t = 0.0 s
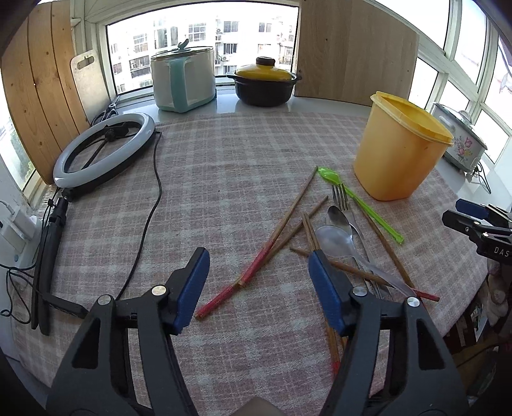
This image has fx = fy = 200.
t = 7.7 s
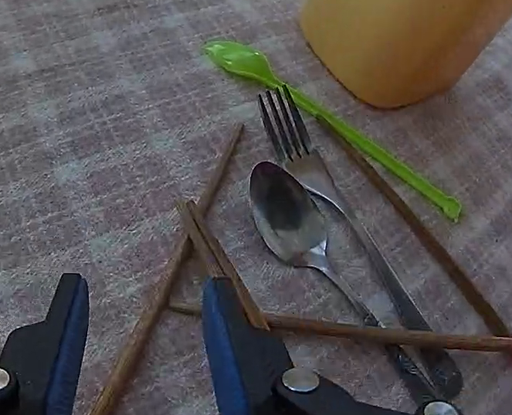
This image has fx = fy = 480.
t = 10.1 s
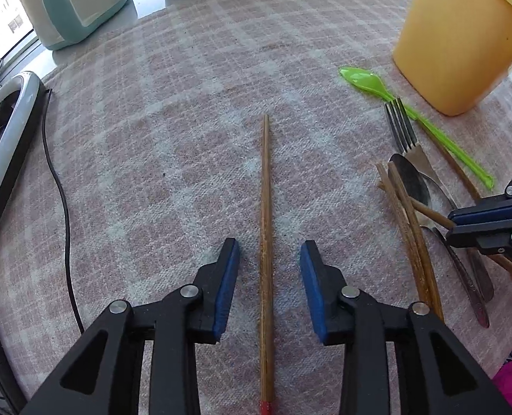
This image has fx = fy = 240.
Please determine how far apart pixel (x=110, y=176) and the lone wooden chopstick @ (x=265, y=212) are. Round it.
About 11 centimeters
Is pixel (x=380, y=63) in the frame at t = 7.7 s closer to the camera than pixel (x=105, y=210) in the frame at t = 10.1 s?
No
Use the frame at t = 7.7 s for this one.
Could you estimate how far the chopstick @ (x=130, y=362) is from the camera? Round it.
About 17 centimeters
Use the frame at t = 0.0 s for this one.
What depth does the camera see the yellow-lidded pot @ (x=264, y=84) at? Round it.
About 39 centimeters
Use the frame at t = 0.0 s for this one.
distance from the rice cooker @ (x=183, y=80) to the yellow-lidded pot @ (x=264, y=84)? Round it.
About 18 centimeters
